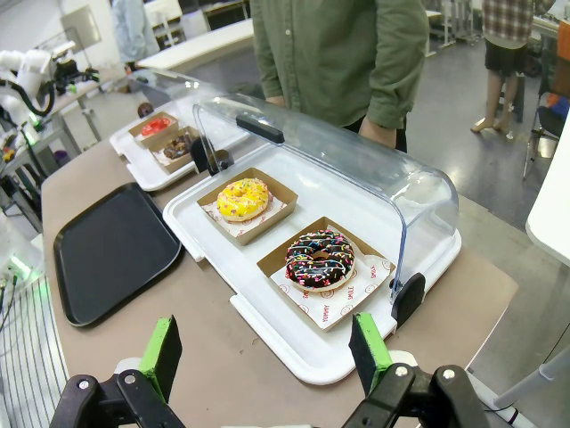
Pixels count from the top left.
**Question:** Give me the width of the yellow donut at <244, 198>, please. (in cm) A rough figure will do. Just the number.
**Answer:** 8

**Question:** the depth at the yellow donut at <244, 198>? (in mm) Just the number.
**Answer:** 518

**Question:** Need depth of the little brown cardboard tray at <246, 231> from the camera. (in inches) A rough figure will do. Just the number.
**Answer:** 19

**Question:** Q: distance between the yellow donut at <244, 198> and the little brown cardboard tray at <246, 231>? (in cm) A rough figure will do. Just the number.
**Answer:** 6

